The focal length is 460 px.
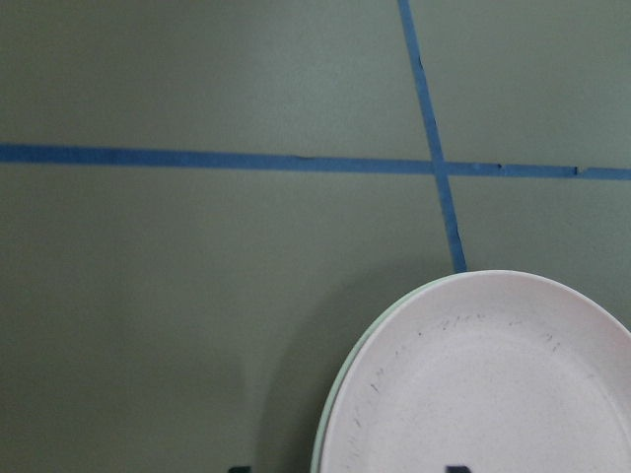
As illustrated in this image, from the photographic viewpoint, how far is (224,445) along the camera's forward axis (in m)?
0.220

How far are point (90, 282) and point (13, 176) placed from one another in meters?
0.065

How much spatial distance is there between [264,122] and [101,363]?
15.9cm

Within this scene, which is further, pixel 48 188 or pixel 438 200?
pixel 438 200

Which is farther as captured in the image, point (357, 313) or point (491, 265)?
point (491, 265)

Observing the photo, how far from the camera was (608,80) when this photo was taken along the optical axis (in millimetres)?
397

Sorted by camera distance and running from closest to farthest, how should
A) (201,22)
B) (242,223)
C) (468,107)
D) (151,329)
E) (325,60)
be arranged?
(151,329)
(242,223)
(201,22)
(325,60)
(468,107)

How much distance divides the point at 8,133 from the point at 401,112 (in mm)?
231

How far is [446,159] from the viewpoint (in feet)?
1.026

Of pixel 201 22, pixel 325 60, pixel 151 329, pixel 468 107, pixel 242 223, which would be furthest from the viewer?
pixel 468 107

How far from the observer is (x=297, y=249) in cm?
26.0

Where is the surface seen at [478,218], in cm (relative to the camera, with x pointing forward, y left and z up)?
(30.7, -10.9, 1.4)

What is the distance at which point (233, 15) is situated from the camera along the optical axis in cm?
29.2

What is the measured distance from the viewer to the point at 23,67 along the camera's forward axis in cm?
24.1

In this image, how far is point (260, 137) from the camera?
10.78 inches

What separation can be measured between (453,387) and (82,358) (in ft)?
0.613

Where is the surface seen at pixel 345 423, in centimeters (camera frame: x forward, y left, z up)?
(21.3, -1.4, -8.5)

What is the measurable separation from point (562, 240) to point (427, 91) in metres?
0.143

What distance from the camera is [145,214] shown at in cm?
23.9

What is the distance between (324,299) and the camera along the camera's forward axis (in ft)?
0.842

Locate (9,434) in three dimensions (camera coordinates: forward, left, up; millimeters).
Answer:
(195, 131, -83)

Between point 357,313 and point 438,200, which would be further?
point 438,200

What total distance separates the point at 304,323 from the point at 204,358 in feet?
0.180
